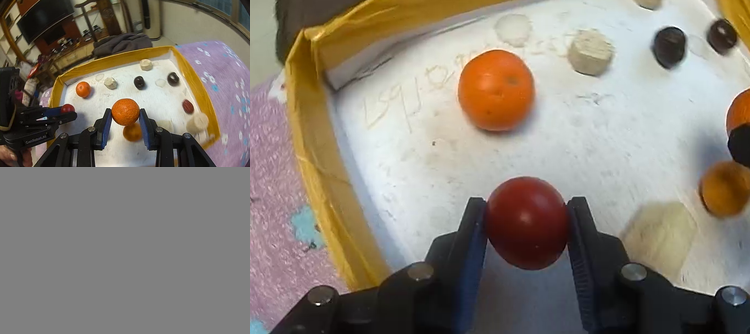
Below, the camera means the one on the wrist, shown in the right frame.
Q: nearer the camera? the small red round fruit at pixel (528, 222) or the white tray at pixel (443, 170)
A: Going with the small red round fruit.
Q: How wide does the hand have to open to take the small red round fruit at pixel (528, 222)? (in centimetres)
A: I'd estimate 2.7cm.
